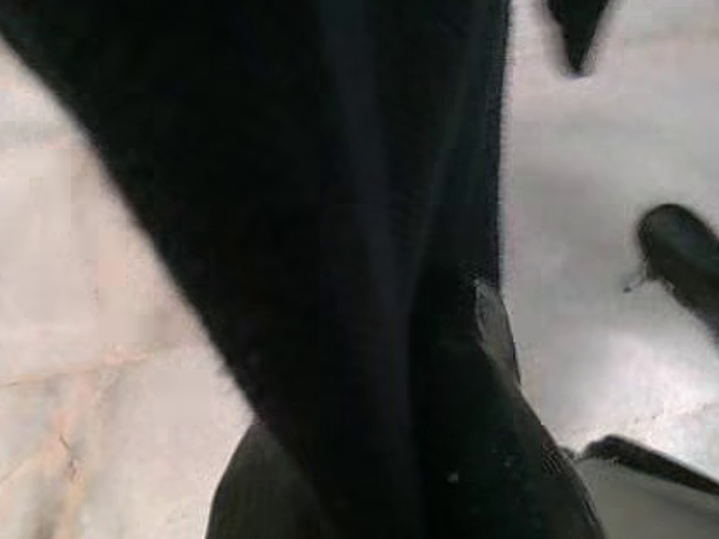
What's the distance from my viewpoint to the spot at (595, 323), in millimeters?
The spot at (595, 323) sits about 650 mm away.
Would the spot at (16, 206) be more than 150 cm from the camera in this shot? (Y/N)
N
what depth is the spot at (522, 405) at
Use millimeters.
Around 69 mm.
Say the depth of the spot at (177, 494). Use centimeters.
Somewhere near 66.0 cm.
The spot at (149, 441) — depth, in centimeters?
Estimated at 66.6 cm.
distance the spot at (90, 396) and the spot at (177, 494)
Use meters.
About 0.130 m, straight-line.
